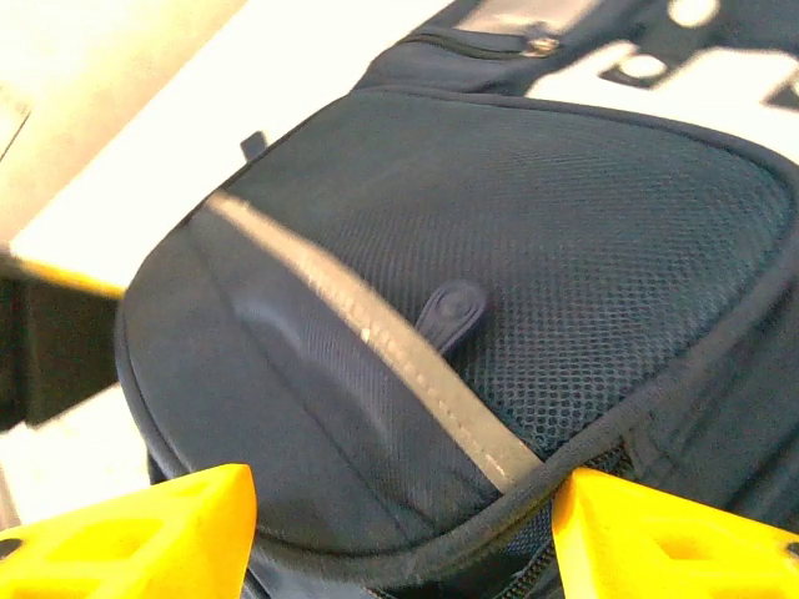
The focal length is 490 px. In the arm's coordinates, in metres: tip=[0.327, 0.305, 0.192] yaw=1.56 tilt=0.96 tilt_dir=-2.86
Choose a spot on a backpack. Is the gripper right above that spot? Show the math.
Backpack: pixel (514, 305)
Going straight down, the gripper lands at: (402, 493)
Offset right in the image: about 0.024 m
Offset up in the image: about 0.039 m
Image right, in the arm's axes = (cos(yaw), sin(yaw)) = (cos(1.56), sin(1.56)) = (0.011, 1.000)
Image up, in the arm's axes = (-sin(yaw), cos(yaw)) = (-1.000, 0.011)
Move = offset right * image right + offset up * image up = 0.024 * (0.011, 1.000) + 0.039 * (-1.000, 0.011) = (-0.039, 0.024) m
Target = tip + move = (0.327, 0.305) + (-0.039, 0.024) = (0.288, 0.329) m
Length of the move = sqrt((-0.039)^2 + 0.024^2) = 0.046 m
Lined up (within 0.02 m)? 0.046 >= 0.02, so no
